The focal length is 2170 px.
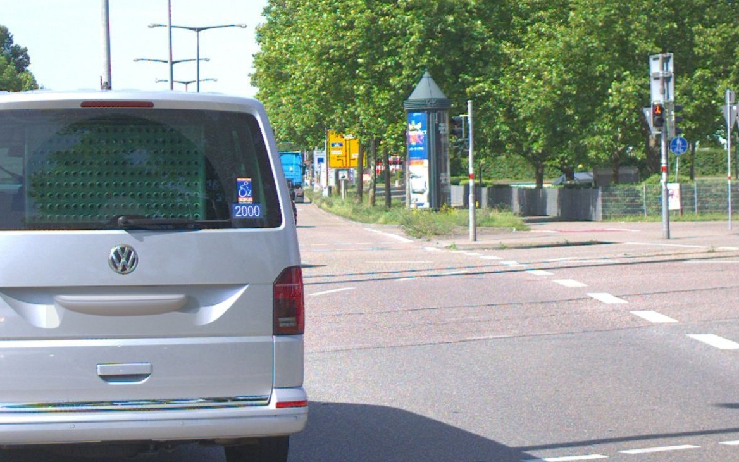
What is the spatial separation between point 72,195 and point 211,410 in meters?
1.14

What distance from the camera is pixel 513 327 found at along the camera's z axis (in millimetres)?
21731

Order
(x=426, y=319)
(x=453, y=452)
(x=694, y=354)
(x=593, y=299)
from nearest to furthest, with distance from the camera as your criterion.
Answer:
(x=453, y=452), (x=694, y=354), (x=426, y=319), (x=593, y=299)

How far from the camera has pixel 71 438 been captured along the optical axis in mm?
9357

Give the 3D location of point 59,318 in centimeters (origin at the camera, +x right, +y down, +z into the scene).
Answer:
(-136, 38, 948)

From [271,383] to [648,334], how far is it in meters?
11.4

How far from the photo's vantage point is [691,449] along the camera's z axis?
41.0ft

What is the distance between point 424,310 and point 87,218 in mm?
14562

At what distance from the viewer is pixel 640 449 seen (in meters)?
12.4

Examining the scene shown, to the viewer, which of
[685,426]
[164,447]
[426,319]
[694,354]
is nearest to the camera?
[164,447]

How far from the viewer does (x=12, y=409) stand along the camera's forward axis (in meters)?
9.43

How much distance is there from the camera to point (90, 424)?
9.47 m

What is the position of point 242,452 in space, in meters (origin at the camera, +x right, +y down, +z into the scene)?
(-0.57, 0.98, 9.64)

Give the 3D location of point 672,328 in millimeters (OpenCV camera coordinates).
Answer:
(2957, 946, 21362)

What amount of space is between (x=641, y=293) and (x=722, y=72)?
55289 mm

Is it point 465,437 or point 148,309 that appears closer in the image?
point 148,309

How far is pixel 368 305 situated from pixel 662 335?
5093mm

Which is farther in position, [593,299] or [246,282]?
[593,299]

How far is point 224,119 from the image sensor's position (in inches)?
384

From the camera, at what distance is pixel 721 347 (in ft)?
62.3

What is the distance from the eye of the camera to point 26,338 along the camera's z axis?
9.45 m

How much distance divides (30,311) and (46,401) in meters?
0.40

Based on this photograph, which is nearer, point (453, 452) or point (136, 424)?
point (136, 424)
